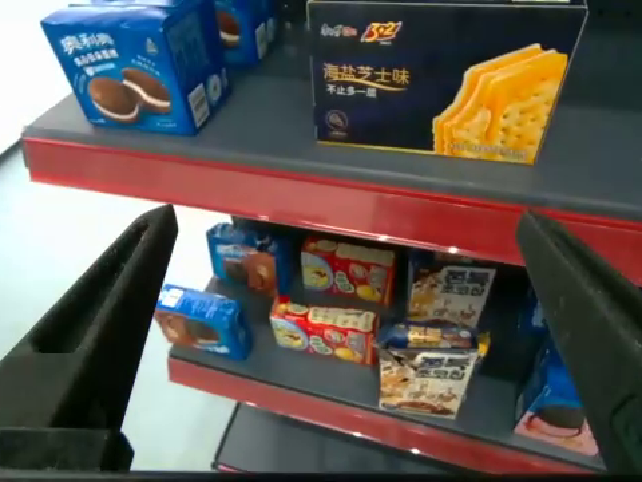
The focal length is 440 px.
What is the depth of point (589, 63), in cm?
35.8
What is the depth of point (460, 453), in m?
0.57
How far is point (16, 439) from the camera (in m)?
0.06
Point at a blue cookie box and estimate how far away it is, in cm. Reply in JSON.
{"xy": [155, 38], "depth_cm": 30.1}
